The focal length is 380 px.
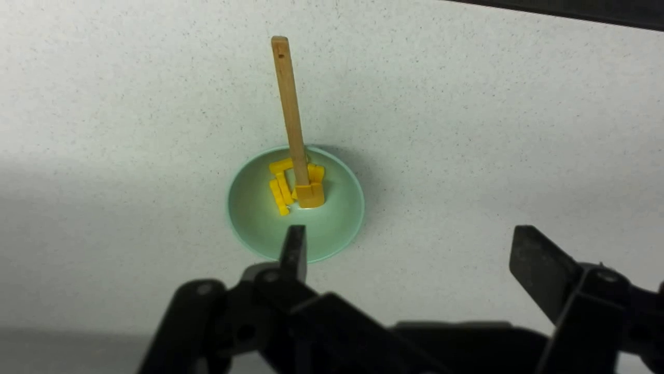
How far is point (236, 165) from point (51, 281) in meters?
0.378

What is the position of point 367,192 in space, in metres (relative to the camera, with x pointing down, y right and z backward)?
(0.007, 0.049, -0.554)

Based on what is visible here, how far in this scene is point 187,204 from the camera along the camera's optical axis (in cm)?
54.9

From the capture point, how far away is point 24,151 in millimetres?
503

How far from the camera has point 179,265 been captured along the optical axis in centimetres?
60.2

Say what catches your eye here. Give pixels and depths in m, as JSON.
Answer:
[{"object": "wooden spoon", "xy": [290, 104], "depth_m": 0.344}]

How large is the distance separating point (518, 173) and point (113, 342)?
73.5 cm

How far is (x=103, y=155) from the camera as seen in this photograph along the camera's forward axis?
50.8 centimetres

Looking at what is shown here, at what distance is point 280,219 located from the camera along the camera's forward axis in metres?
0.541

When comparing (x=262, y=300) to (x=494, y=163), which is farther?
(x=494, y=163)

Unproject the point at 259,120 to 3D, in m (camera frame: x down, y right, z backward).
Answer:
(-0.086, -0.096, -0.491)

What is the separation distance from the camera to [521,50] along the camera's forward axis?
0.464m

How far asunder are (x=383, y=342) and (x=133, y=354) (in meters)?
0.772

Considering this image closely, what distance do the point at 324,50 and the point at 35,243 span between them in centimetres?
51.7

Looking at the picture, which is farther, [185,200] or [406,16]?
[185,200]

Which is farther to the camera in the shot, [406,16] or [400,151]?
[400,151]

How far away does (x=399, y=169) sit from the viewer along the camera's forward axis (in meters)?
0.537

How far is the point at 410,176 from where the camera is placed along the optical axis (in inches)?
21.41
